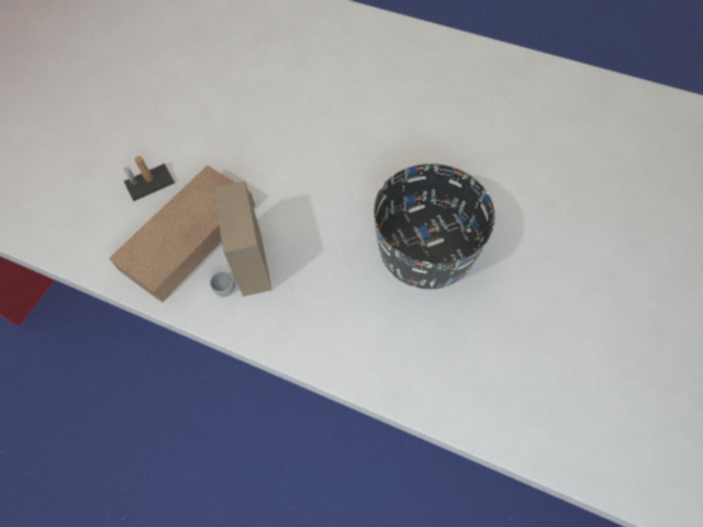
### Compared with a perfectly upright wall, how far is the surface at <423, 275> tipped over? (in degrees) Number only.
6

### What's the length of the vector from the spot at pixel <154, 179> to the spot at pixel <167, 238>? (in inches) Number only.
5

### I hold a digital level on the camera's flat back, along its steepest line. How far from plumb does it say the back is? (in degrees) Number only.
61

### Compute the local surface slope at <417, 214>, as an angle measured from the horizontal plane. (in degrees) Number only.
0

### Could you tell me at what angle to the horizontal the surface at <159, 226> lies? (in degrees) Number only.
0

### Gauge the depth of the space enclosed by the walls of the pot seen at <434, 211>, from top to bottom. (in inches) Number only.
3

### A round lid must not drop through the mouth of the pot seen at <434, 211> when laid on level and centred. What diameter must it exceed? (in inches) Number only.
6

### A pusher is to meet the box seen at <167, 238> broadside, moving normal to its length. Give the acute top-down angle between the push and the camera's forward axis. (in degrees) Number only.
54

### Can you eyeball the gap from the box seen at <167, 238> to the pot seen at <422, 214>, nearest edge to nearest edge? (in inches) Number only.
7

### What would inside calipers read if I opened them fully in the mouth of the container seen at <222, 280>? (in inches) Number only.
1

